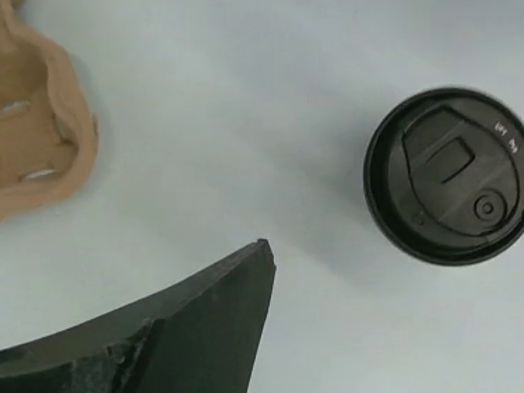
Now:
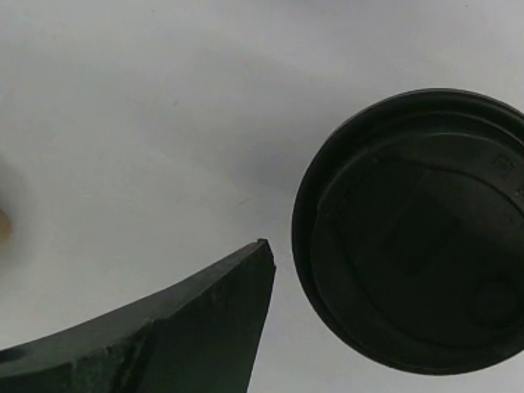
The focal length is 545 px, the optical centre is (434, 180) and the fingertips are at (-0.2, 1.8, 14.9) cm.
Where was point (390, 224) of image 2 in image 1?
[436, 148]
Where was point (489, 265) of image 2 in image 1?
[488, 184]
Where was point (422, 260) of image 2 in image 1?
[451, 174]
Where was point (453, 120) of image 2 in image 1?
[479, 98]
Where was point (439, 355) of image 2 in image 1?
[451, 241]
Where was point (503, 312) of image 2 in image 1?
[493, 216]
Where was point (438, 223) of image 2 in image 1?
[463, 153]
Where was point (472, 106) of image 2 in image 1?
[487, 100]
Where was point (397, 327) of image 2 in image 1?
[429, 215]
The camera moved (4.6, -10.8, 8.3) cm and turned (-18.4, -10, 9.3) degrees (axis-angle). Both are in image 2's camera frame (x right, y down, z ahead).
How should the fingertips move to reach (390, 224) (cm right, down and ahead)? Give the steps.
Match in image 1: (436, 148)
Lens distortion: small
Corrected for the turn = (436, 148) rotated by (18.4, 10, -9.3) degrees = (515, -47)
Disparity in y = -47 - 224 = -271 px
Pixels from centre = -47 - 180 = -227 px
Depth = (focal length · move down - pixels from centre · move ahead) / disparity = (545 · (-10.8) - (-227) · 8.3) / (-271) = (-5886 - (-1884.1)) / (-271) = -4001.9 / (-271) = 14.8 cm
Right of the camera = (x - centre x) · depth / focal length = (390 - 434) · 14.8 / 545 = -1.2 cm
Down from the camera = (y - centre y) · depth / focal length = (224 - 180) · 14.8 / 545 = 1.2 cm
From the fingertips = (right, down, depth) - fingertips = (-1.2, 1.2, 14.8) - (-0.2, 1.8, 14.9) = (-1.0, -0.6, -0.1) cm
Would the fingertips close on that exact spot? yes
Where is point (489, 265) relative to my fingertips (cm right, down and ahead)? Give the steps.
Match in image 1: (488, 184)
Lens distortion: small
Corrected for the turn = (488, 184) rotated by (18.4, 10, -9.3) degrees = (578, -18)
Disparity in y = -18 - 265 = -283 px
Pixels from centre = -18 - 180 = -198 px
Depth = (focal length · move down - pixels from centre · move ahead) / disparity = (545 · (-10.8) - (-198) · 8.3) / (-283) = (-5886 - (-1643.4)) / (-283) = -4242.6 / (-283) = 15.0 cm
Right of the camera = (x - centre x) · depth / focal length = (489 - 434) · 15.0 / 545 = 1.5 cm
Down from the camera = (y - centre y) · depth / focal length = (265 - 180) · 15.0 / 545 = 2.3 cm
From the fingertips = (right, down, depth) - fingertips = (1.5, 2.3, 15.0) - (-0.2, 1.8, 14.9) = (1.7, 0.5, 0.1) cm
Would the fingertips close on that exact spot? yes
